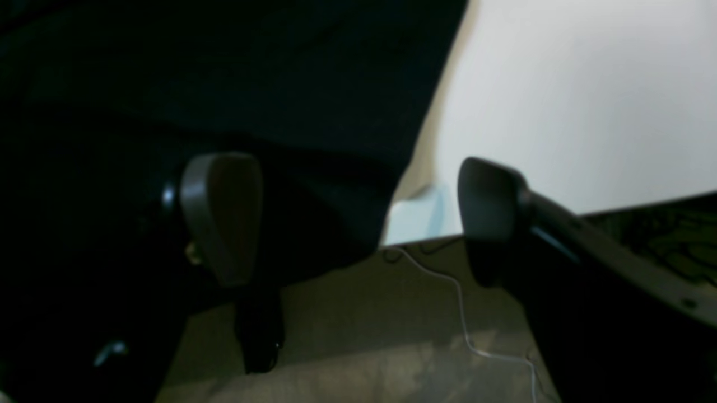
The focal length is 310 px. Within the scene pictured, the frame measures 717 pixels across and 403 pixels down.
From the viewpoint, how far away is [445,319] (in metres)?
0.896

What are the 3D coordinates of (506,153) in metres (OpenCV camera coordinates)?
(0.059, -0.020, 0.124)

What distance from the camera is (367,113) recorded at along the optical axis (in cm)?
12.0

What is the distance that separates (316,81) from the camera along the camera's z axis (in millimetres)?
121

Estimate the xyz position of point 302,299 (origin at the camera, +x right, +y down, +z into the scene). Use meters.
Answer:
(-0.158, 0.272, 0.852)

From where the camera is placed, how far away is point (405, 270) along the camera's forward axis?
2.864ft

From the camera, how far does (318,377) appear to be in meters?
0.876

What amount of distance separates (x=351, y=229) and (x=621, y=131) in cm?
12.1

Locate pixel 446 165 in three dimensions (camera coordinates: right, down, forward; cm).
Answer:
(3.4, -1.4, 12.1)

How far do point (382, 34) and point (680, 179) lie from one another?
14.4 cm

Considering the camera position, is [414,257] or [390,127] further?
[414,257]

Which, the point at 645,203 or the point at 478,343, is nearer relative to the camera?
the point at 645,203

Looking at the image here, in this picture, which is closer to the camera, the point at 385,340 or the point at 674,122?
the point at 674,122

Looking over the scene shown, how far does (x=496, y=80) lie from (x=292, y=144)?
0.084 metres

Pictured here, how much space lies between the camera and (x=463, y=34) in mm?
119

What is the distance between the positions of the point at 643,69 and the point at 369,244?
0.136m

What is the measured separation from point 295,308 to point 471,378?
0.571 metres

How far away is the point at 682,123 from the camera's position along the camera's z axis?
0.131 m

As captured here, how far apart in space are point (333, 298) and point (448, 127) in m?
0.804

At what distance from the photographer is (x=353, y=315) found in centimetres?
87.0

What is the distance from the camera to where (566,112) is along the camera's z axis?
0.125m
